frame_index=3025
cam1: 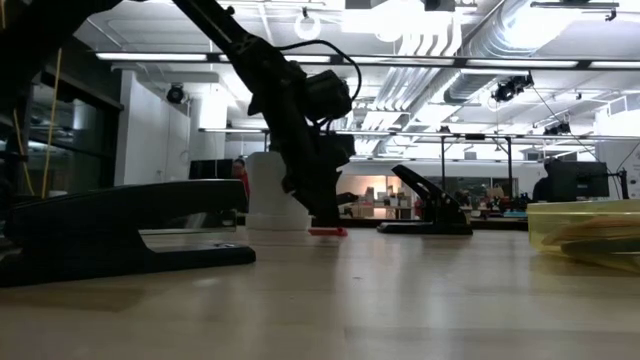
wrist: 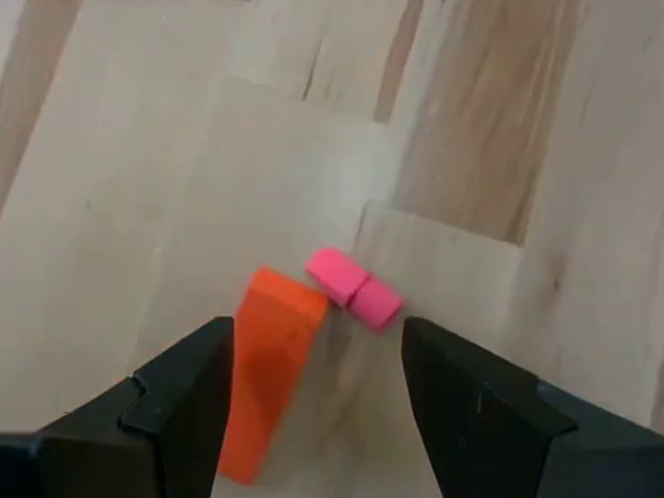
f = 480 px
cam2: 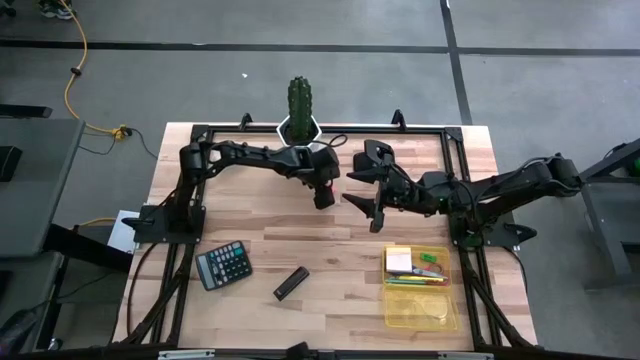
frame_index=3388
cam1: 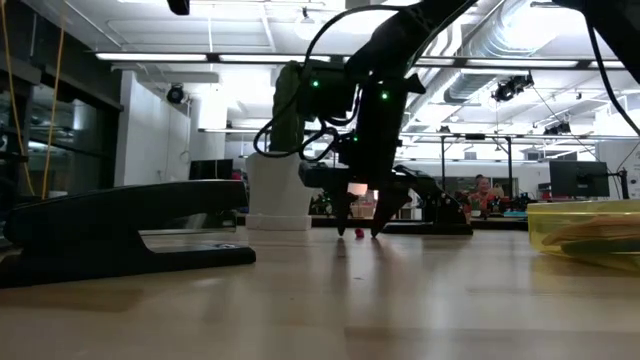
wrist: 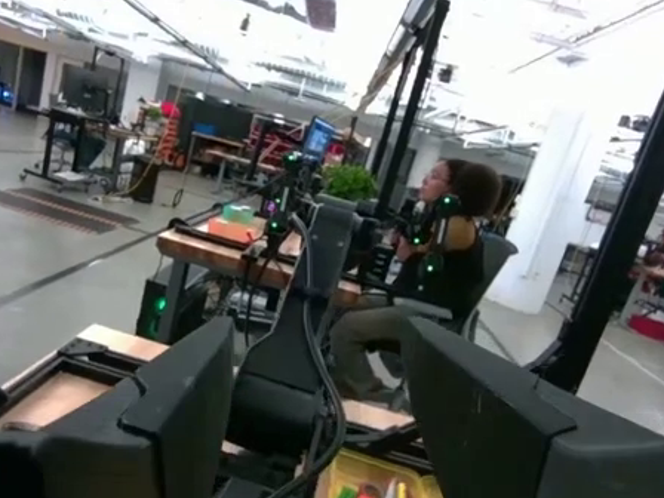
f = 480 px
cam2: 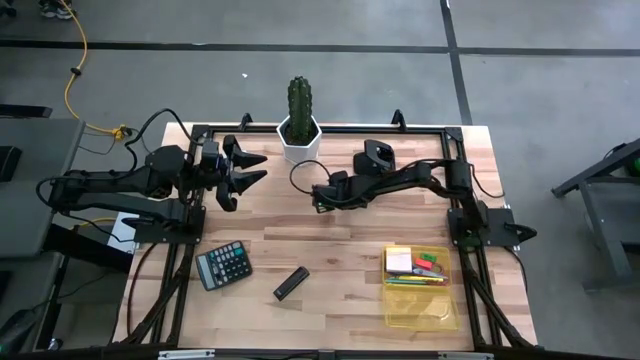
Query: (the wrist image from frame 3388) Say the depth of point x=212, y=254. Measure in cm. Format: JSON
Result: {"value_cm": 177.5}
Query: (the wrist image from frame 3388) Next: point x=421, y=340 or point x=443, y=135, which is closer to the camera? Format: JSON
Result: {"value": "point x=421, y=340"}
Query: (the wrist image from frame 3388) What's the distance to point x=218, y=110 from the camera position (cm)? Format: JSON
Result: {"value_cm": 545.8}
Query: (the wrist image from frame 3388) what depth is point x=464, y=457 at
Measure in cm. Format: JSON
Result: {"value_cm": 8.0}
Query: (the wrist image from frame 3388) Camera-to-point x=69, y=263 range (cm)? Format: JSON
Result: {"value_cm": 349.3}
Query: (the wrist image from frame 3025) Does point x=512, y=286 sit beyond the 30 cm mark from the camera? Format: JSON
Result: {"value": false}
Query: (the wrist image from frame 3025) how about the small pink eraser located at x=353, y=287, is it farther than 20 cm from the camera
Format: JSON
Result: {"value": false}
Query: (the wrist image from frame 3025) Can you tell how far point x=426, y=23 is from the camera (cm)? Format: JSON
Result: {"value_cm": 13.7}
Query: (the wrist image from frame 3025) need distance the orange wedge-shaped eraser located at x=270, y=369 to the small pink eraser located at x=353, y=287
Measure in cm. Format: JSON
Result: {"value_cm": 2.8}
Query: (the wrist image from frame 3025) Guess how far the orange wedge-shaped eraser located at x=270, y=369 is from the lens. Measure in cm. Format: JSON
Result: {"value_cm": 11.5}
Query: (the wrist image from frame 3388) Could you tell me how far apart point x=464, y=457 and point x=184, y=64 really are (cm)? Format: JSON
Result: {"value_cm": 596.1}
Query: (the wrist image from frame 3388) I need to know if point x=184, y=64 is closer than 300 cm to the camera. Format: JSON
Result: {"value": false}
